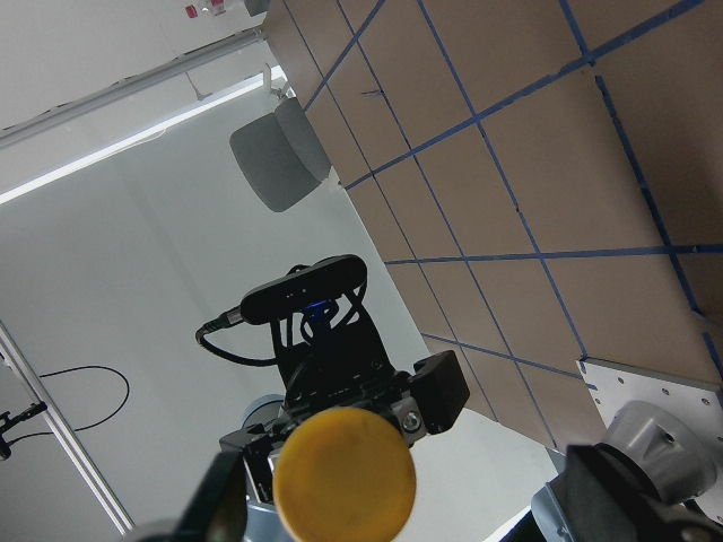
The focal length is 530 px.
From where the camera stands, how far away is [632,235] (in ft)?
2.133

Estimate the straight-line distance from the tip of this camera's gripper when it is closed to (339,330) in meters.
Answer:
0.181

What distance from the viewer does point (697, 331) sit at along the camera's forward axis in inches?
25.10

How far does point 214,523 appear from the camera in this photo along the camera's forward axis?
116 mm

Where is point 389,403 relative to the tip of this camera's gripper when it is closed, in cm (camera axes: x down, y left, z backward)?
(0.8, -0.1, -10.2)

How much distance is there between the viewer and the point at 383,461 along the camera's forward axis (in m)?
0.156

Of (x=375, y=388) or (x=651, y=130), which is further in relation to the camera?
(x=651, y=130)

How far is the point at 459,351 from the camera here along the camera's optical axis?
1.361 m

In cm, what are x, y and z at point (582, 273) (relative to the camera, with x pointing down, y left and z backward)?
(0.4, -32.1, -77.3)

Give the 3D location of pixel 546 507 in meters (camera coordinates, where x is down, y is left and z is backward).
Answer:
(0.329, -0.253, -0.729)

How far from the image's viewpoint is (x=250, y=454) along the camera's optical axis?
252mm

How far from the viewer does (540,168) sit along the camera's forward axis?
0.732 m

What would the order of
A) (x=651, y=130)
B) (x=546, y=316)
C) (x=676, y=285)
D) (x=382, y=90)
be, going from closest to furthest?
(x=651, y=130)
(x=676, y=285)
(x=546, y=316)
(x=382, y=90)

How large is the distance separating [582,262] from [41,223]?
2358 millimetres

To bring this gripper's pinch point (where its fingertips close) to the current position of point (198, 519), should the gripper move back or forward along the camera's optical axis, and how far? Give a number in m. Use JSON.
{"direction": "back", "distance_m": 0.049}

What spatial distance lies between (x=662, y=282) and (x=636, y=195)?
119 millimetres

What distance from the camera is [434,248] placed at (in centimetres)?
116.7

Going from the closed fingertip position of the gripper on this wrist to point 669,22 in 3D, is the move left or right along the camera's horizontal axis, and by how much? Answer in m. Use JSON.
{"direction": "right", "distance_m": 0.267}

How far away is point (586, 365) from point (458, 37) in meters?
0.551

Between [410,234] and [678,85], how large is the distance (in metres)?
0.775

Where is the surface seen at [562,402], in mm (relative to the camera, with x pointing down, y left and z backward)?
(258, -388, -1029)

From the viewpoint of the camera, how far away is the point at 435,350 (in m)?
1.529

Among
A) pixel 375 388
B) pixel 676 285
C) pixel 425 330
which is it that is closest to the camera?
pixel 375 388

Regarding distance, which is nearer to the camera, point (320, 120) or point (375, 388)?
point (375, 388)

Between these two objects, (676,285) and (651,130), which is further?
(676,285)

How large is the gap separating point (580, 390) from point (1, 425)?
1.266m

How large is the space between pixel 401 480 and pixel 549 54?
1.955 feet
